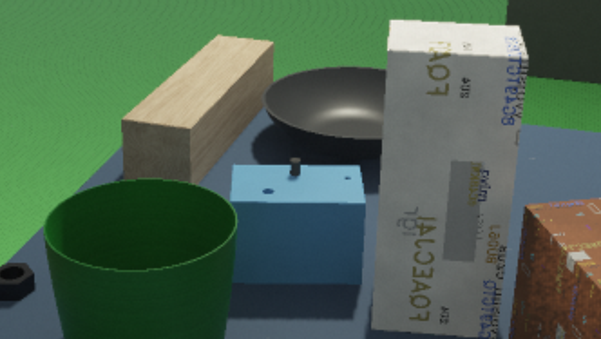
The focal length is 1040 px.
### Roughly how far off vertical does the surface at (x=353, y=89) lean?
43 degrees.

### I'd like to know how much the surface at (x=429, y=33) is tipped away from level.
0 degrees.

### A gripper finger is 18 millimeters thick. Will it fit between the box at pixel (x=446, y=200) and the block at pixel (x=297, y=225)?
Nope.

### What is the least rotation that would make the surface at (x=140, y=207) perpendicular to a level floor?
4 degrees.

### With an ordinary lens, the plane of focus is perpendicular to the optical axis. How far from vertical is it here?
26 degrees.

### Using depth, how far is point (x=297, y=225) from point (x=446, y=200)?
118 millimeters.

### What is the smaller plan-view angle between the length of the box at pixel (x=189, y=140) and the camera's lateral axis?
74 degrees.

